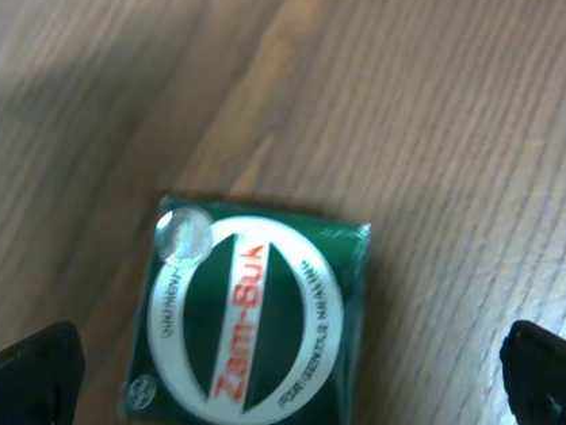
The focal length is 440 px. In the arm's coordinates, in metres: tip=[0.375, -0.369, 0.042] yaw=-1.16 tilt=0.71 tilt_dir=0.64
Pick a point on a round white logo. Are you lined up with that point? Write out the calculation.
Round white logo: pixel (262, 233)
Where the gripper would land, going straight down: (300, 338)
Offset right in the picture ≈ -0.011 m
Offset up in the picture ≈ 0.028 m
Picture right, in the arm's axes = (cos(yaw), sin(yaw)) = (cos(-1.16), sin(-1.16)) = (0.399, -0.917)
Picture up, in the arm's axes = (-sin(yaw), cos(yaw)) = (0.917, 0.399)
Move = offset right × picture right + offset up × picture up = -0.011 × (0.399, -0.917) + 0.028 × (0.917, 0.399) = (0.021, 0.021) m
New position = tip + move = (0.375, -0.369) + (0.021, 0.021) = (0.396, -0.348) m
Length of the move = √(0.021² + 0.021²) = 0.030 m
Lined up (within 0.02 m)? 0.030 ≥ 0.02, so no
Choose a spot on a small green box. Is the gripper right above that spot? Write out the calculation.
Small green box: pixel (249, 316)
Where the gripper would land, going straight down: (300, 338)
Offset right in the picture ≈ -0.014 m
Offset up in the picture ≈ 0.005 m
Picture right, in the arm's axes = (cos(yaw), sin(yaw)) = (cos(-1.16), sin(-1.16)) = (0.399, -0.917)
Picture up, in the arm's axes = (-sin(yaw), cos(yaw)) = (0.917, 0.399)
Move = offset right × picture right + offset up × picture up = -0.014 × (0.399, -0.917) + 0.005 × (0.917, 0.399) = (-0.001, 0.015) m
New position = tip + move = (0.375, -0.369) + (-0.001, 0.015) = (0.374, -0.354) m
Length of the move = √((-0.001)² + 0.015²) = 0.015 m
Lined up (within 0.02 m)? 0.015 < 0.02, so yes
